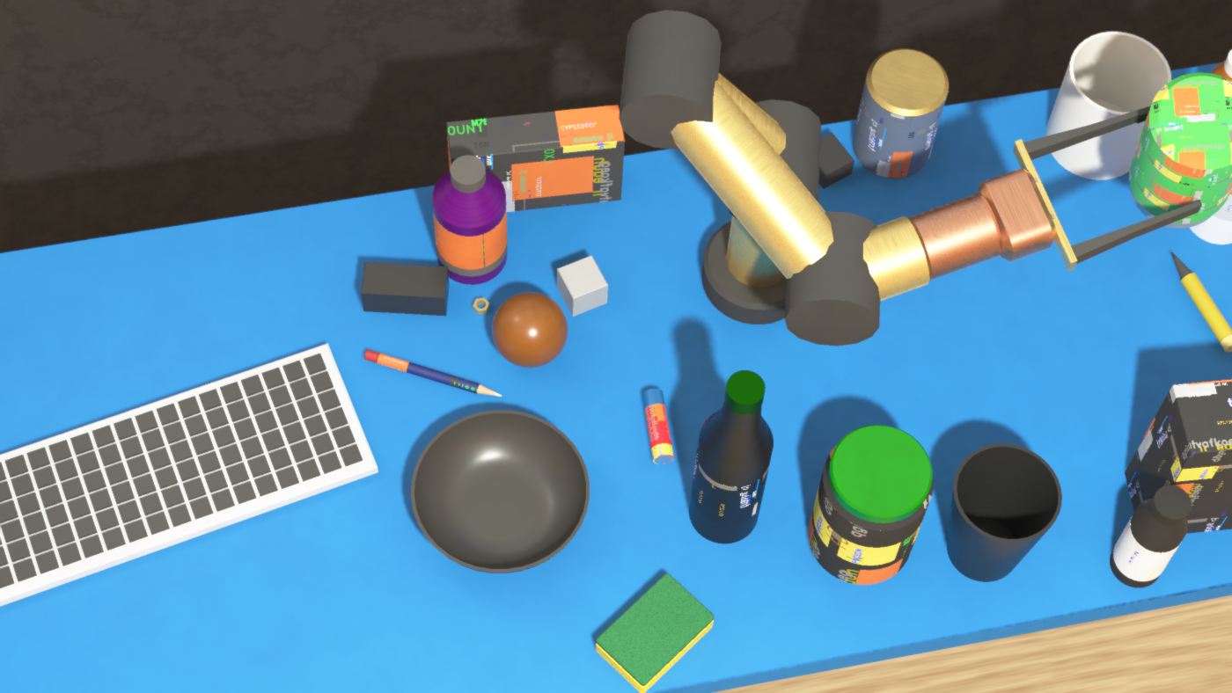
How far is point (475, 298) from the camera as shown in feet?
6.520

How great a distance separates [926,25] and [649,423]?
0.853 metres

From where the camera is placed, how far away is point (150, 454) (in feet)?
6.185

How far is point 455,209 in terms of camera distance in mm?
1903

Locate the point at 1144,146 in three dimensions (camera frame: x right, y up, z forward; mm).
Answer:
(419, 159, 1754)

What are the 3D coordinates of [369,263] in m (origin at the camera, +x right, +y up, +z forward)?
(-0.219, 0.074, 1.962)

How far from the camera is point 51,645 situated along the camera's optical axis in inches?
71.58

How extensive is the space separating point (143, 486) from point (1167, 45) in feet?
4.759

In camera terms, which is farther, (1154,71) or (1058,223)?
(1154,71)

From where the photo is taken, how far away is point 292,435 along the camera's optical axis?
1.898 meters

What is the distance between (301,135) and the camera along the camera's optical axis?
8.221ft

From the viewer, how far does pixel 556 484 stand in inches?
74.43

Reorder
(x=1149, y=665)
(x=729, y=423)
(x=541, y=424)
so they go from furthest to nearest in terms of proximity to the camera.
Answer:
(x=1149, y=665) → (x=541, y=424) → (x=729, y=423)

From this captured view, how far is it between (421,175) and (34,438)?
2.687 feet

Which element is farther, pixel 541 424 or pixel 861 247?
pixel 541 424

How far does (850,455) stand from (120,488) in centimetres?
61.5

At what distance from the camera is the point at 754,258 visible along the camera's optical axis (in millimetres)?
1920
